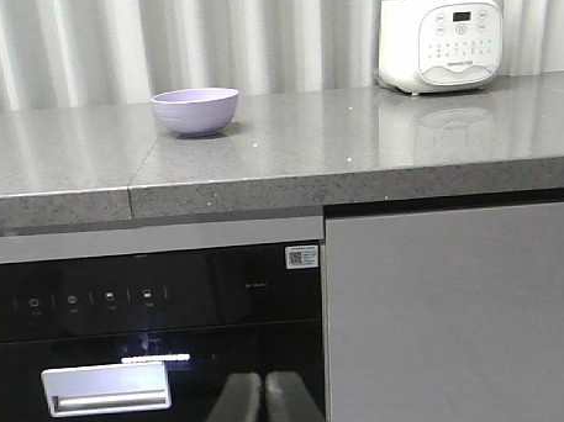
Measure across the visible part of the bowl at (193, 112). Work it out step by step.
Physical size ≈ 11.3 cm
Edge pixels: (157, 115), (234, 110)
Apparent size = √((234 − 157)² + (115 − 110)²) = 77 px
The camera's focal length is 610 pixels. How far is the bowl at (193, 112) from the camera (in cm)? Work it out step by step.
Depth = focal length × physical size / apparent size = 610 × 11.3 / 77 = 89.5 cm
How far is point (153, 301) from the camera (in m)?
0.777
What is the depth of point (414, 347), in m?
0.833
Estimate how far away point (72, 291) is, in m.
0.765
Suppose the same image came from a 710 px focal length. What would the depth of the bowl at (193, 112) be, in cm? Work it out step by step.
Depth = focal length × physical size / apparent size = 710 × 11.3 / 77 = 104.2 cm
